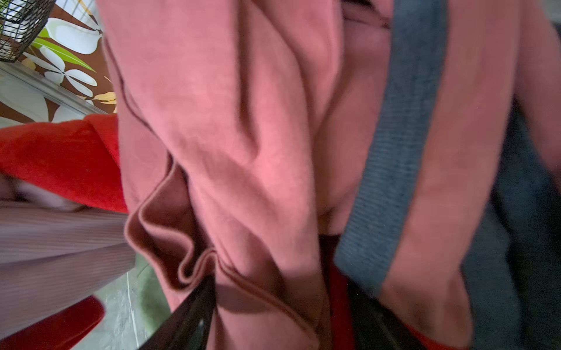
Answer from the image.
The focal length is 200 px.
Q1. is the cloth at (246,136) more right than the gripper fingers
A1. No.

